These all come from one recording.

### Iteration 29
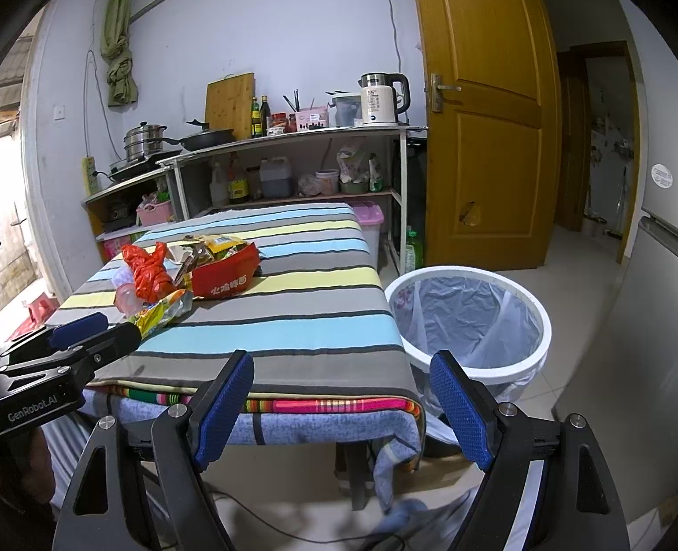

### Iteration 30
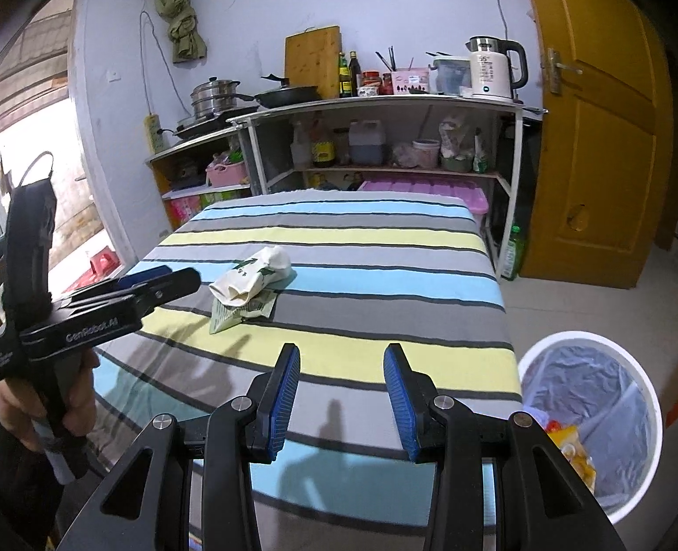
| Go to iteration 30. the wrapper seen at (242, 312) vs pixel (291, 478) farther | The wrapper seen at (242, 312). |
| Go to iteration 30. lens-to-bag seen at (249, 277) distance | 267 mm. |
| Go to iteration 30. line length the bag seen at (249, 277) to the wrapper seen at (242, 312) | 36 mm. |
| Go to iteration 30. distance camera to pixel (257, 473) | 139 mm. |
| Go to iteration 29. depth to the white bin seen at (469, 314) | 437 mm. |
